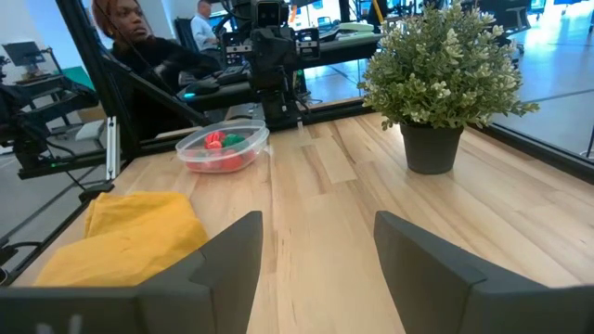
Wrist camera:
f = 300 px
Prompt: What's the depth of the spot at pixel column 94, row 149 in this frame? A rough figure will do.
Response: Roughly 80 centimeters

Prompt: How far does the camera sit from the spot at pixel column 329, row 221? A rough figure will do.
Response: Roughly 38 centimeters

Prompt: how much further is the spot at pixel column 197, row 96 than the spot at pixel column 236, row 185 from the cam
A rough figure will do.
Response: Roughly 53 centimeters

